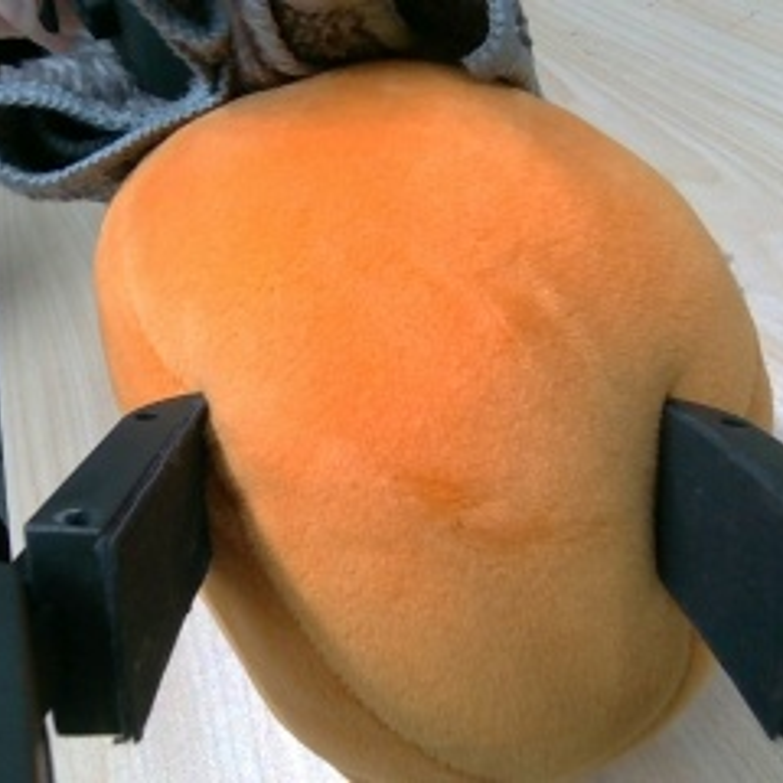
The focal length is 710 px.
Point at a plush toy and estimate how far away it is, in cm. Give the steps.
Pixel: (419, 442)
Endpoints: (213, 520), (740, 294)
Size in pixels = √((740 - 213)² + (520 - 294)²) = 573 px
Physical size ≈ 8.1 cm
Distance from the camera = focal length · physical size / size in pixels = 710 · 8.1 / 573 = 10.0 cm
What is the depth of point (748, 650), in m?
0.073
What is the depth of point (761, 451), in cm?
7.8
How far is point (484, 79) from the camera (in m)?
0.128
